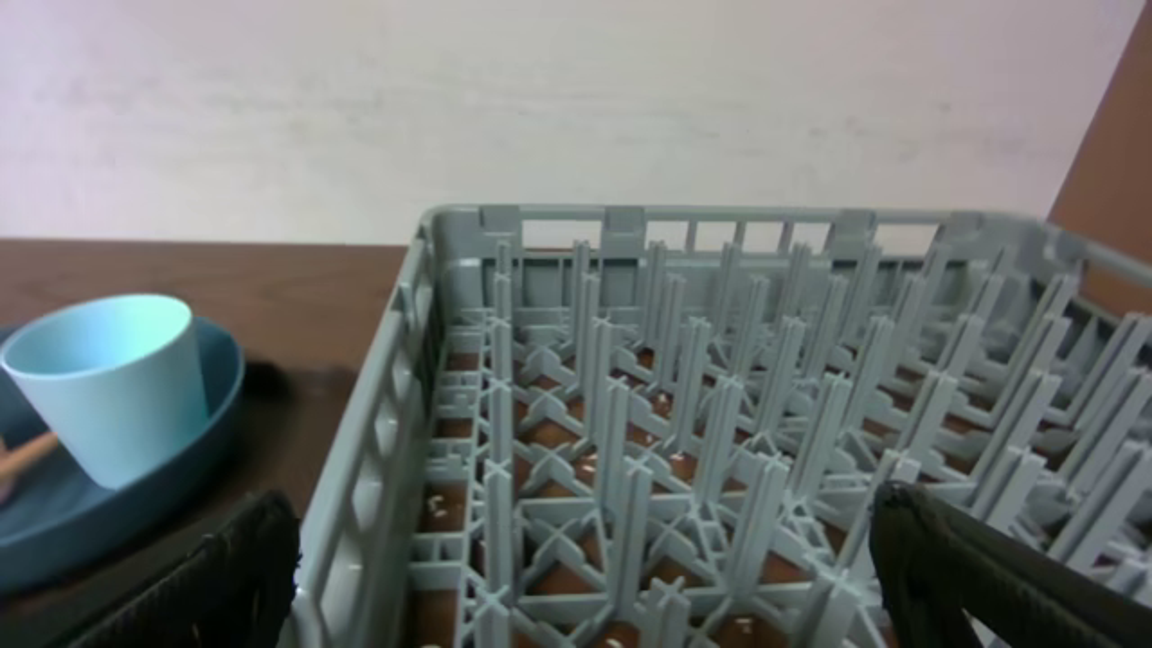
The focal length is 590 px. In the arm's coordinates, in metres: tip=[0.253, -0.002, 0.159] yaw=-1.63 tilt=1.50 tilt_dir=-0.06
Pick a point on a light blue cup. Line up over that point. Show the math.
Light blue cup: pixel (117, 404)
Going straight down, the gripper lands: below the image
Gap right in the image ≈ -0.212 m
Gap up in the image ≈ 0.152 m
Image right, in the arm's axes = (cos(yaw), sin(yaw)) = (cos(-1.63), sin(-1.63)) = (-0.059, -0.998)
Image up, in the arm's axes = (-sin(yaw), cos(yaw)) = (0.998, -0.059)
Move = gap right · image right + gap up · image up = -0.212 · (-0.059, -0.998) + 0.152 · (0.998, -0.059) = (0.164, 0.203) m
New position = tip + move = (0.253, -0.002) + (0.164, 0.203) = (0.417, 0.201) m
Length of the move = √(0.164² + 0.203²) = 0.261 m
Lined up already (within 0.02 m)? 0.261 ≥ 0.02, so no
